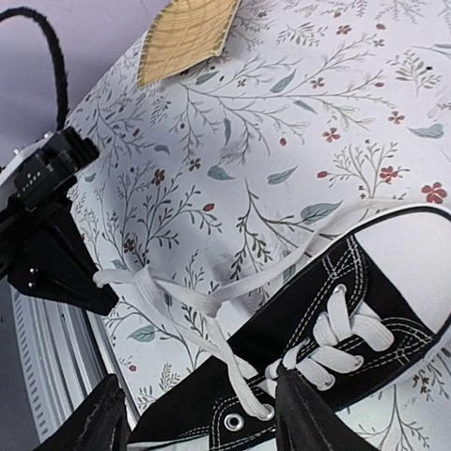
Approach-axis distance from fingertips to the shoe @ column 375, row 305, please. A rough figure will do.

4 cm.

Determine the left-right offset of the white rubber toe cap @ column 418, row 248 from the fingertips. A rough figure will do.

11 cm to the right.

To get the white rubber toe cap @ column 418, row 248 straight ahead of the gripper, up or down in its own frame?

Up.

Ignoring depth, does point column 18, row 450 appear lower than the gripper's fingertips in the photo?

Yes.

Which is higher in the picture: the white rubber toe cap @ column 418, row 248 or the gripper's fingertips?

The white rubber toe cap @ column 418, row 248.

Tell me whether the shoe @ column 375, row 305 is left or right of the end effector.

Right.

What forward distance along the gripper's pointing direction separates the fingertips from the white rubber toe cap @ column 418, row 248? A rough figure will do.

5 cm.

